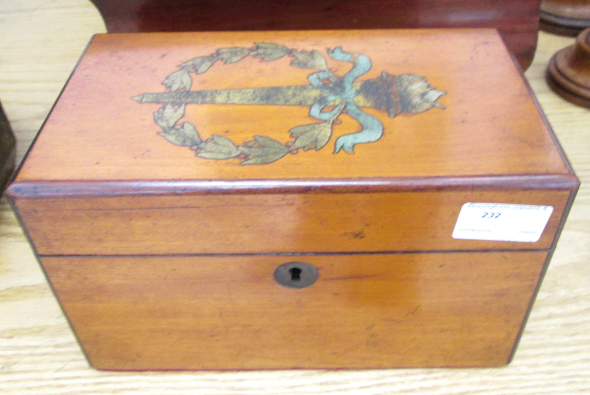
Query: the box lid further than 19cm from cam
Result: yes
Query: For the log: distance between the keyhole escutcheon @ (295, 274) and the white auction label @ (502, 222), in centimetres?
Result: 9cm or so.
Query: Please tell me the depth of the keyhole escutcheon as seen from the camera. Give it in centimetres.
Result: Approximately 36cm.
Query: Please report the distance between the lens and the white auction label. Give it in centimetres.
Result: Maybe 33cm.
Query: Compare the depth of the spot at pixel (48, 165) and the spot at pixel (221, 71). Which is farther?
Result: That's the spot at pixel (221, 71).
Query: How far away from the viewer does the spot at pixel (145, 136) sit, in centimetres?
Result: Approximately 34cm.
